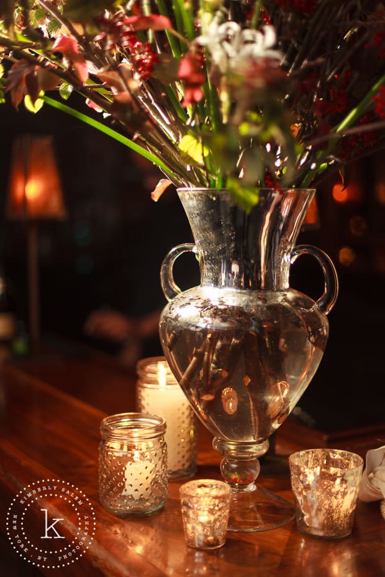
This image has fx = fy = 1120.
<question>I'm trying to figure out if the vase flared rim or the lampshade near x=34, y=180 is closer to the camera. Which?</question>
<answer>vase flared rim</answer>
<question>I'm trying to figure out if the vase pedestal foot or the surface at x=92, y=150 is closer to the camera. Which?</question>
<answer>vase pedestal foot</answer>
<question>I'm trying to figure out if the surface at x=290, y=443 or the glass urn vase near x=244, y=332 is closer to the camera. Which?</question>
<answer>glass urn vase near x=244, y=332</answer>
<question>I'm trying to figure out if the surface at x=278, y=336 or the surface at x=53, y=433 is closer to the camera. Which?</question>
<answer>surface at x=278, y=336</answer>
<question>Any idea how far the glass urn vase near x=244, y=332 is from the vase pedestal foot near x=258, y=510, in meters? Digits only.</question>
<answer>0.22</answer>
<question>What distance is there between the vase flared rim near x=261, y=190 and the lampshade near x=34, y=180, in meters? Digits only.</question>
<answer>1.34</answer>
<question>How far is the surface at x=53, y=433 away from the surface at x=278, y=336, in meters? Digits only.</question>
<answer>0.51</answer>
